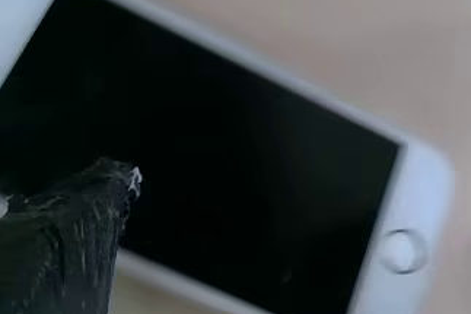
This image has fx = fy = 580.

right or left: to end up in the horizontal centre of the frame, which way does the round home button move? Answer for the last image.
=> left
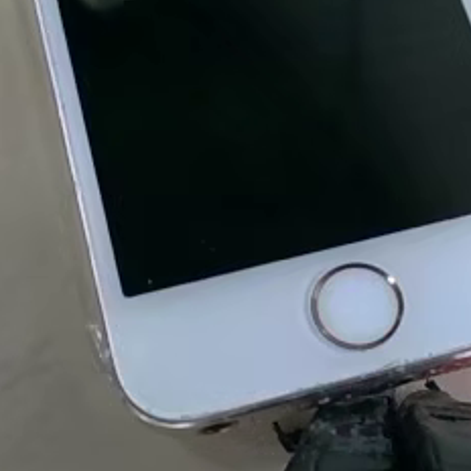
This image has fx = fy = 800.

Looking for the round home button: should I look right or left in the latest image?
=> right
